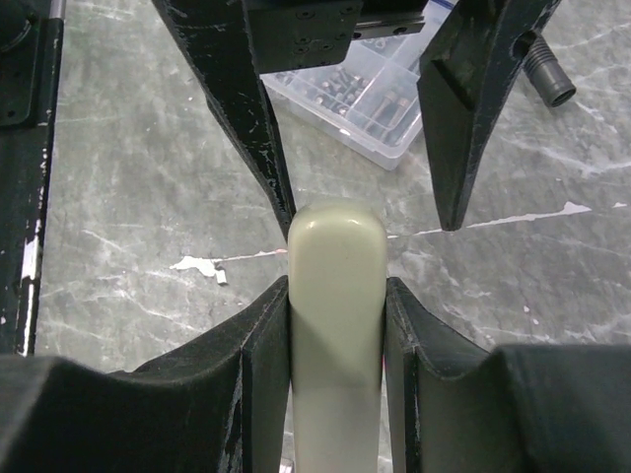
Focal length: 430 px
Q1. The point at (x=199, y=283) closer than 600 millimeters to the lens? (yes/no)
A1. yes

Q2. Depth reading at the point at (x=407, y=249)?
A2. 324 millimeters, roughly.

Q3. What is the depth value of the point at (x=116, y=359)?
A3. Around 323 millimeters.

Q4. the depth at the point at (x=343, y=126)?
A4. It's 320 millimeters away.

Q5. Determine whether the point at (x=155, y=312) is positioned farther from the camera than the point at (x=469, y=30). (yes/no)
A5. yes

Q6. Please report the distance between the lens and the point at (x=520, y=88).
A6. Around 355 millimeters.

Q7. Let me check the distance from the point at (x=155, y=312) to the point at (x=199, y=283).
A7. Around 38 millimeters, point to point.

